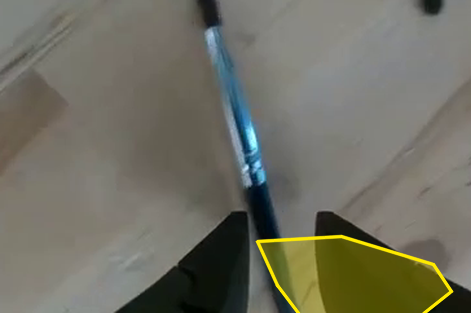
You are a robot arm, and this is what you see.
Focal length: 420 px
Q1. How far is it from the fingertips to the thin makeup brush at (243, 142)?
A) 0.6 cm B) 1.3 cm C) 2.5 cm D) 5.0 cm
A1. C)

